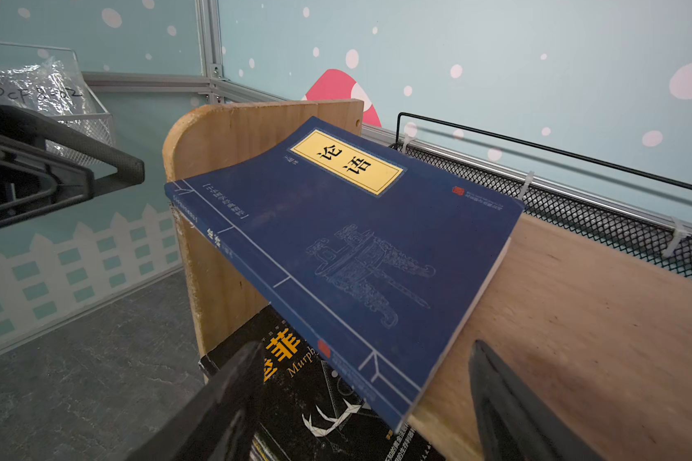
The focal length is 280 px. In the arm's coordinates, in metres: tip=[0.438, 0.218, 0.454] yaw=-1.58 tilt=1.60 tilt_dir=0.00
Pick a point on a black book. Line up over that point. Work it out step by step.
Black book: pixel (319, 422)
Spot straight below the gripper: (358, 378)
Error right in the picture ≈ -0.009 m
Error up in the picture ≈ 0.070 m (measured in the arm's xy plane; from this camera angle, the point appears below the landing spot)
Picture right, in the arm's axes = (cos(yaw), sin(yaw)) = (cos(-1.58), sin(-1.58)) = (-0.009, -1.000)
Picture up, in the arm's axes = (-sin(yaw), cos(yaw)) = (1.000, -0.009)
Move = error right × picture right + error up × picture up = -0.009 × (-0.009, -1.000) + 0.070 × (1.000, -0.009) = (0.070, 0.008) m
Goal = tip + move = (0.438, 0.218) + (0.070, 0.008) = (0.508, 0.226) m
Length of the move = √(0.070² + 0.008²) = 0.070 m
Lined up before moving (within 0.02 m)? 0.070 ≥ 0.02, so no
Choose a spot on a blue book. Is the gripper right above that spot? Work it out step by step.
Blue book: pixel (362, 237)
Spot straight below the gripper: (358, 378)
Error right in the picture ≈ -0.001 m
Error up in the picture ≈ 0.066 m
Picture right, in the arm's axes = (cos(yaw), sin(yaw)) = (cos(-1.58), sin(-1.58)) = (-0.009, -1.000)
Picture up, in the arm's axes = (-sin(yaw), cos(yaw)) = (1.000, -0.009)
Move = error right × picture right + error up × picture up = -0.001 × (-0.009, -1.000) + 0.066 × (1.000, -0.009) = (0.066, 0.000) m
Goal = tip + move = (0.438, 0.218) + (0.066, 0.000) = (0.504, 0.218) m
Length of the move = √(0.066² + 0.000²) = 0.066 m
Lined up (within 0.02 m)? 0.066 ≥ 0.02, so no
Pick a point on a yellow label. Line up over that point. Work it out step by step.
Yellow label: pixel (360, 167)
Spot straight below the gripper: (358, 378)
Error right in the picture ≈ -0.005 m
Error up in the picture ≈ 0.131 m
Picture right, in the arm's axes = (cos(yaw), sin(yaw)) = (cos(-1.58), sin(-1.58)) = (-0.009, -1.000)
Picture up, in the arm's axes = (-sin(yaw), cos(yaw)) = (1.000, -0.009)
Move = error right × picture right + error up × picture up = -0.005 × (-0.009, -1.000) + 0.131 × (1.000, -0.009) = (0.131, 0.004) m
Goal = tip + move = (0.438, 0.218) + (0.131, 0.004) = (0.569, 0.222) m
Length of the move = √(0.131² + 0.004²) = 0.131 m
Lined up before moving (within 0.02 m)? 0.131 ≥ 0.02, so no
